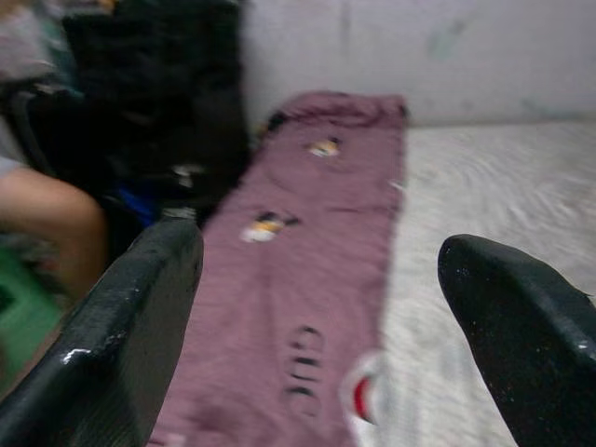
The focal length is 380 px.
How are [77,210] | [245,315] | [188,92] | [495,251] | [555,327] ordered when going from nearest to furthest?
[555,327], [495,251], [245,315], [77,210], [188,92]

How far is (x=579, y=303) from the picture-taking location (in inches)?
2.52

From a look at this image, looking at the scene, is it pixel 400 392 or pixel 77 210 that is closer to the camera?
pixel 400 392

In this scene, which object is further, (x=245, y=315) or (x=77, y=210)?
(x=77, y=210)

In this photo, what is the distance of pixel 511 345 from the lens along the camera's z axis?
0.239ft

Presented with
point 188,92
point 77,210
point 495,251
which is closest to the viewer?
point 495,251

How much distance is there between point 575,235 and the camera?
717 mm

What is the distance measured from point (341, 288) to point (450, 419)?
0.791 feet

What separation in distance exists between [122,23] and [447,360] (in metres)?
1.046

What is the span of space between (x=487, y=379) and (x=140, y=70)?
1124 millimetres

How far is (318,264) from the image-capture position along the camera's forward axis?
0.694 metres

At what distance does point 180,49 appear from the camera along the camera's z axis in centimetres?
97.8

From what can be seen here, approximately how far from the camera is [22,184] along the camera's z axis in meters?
0.811

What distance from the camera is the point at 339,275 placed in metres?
0.655

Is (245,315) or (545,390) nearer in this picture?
(545,390)

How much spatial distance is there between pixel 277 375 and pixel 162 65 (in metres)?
0.854

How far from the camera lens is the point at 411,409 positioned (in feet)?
1.548

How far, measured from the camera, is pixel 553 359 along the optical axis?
6.2 cm

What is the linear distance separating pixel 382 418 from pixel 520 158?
2.788ft

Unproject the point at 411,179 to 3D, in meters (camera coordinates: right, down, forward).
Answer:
(0.289, -0.118, 0.988)

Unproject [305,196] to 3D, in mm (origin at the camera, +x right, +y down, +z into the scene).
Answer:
(14, -69, 929)

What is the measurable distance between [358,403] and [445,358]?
152mm

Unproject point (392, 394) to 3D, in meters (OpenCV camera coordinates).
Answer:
(0.120, 0.220, 0.492)
